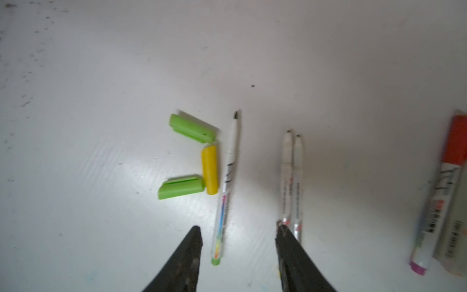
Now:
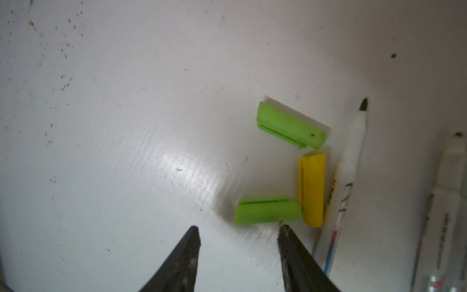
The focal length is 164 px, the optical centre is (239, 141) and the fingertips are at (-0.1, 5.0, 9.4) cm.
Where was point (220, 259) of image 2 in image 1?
[153, 229]
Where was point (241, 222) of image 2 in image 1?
[165, 197]
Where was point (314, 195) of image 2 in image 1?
[210, 173]
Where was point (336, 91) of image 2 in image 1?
[221, 107]
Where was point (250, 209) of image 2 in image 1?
[170, 187]
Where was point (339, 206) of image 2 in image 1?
[224, 179]
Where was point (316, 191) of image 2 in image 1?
[211, 171]
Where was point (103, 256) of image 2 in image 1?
[55, 241]
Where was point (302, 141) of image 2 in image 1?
[201, 138]
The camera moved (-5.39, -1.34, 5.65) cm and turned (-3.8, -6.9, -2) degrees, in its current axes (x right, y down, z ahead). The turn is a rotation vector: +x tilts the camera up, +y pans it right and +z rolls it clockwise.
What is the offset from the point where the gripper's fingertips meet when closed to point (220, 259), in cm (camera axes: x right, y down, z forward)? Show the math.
Match in image 1: (153, 229)
Lens distortion: small
Corrected for the turn = (153, 229) rotated by (3.8, 6.9, 2) degrees = (176, 209)
Shift in y = 209 - 259 = -50 px
Pixels from centre = 209 - 141 = 68 px
Depth = (focal length * move down - pixels from centre * move ahead) / shift = (164 * (-1.34) - 68 * 5.65) / (-50) = (-219.76 - 384.2) / (-50) = -603.96 / (-50) = 12.1 cm
Right of the camera: about -1.4 cm
Down from the camera: about 8.2 cm
From the fingertips = (right, down, depth) - fingertips = (-1.4, 8.2, 12.1) - (-0.1, 5.0, 9.4) = (-1.3, 3.2, 2.7) cm
Between the fingers? no
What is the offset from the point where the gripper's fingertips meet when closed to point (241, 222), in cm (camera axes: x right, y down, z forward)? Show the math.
Match in image 1: (165, 197)
Lens distortion: small
Corrected for the turn = (165, 197) rotated by (3.8, 6.9, 2) degrees = (187, 181)
Shift in x = 187 - 241 = -54 px
Pixels from centre = 187 - 239 = -52 px
Depth = (focal length * move right - pixels from centre * move ahead) / shift = (164 * (-5.39) - (-52) * 5.65) / (-54) = (-883.96 - (-293.8)) / (-54) = -590.16 / (-54) = 10.9 cm
Right of the camera: about 0.1 cm
Down from the camera: about 5.0 cm
From the fingertips = (right, down, depth) - fingertips = (0.1, 5.0, 10.9) - (-0.1, 5.0, 9.4) = (0.2, 0.0, 1.5) cm
Between the fingers? maybe
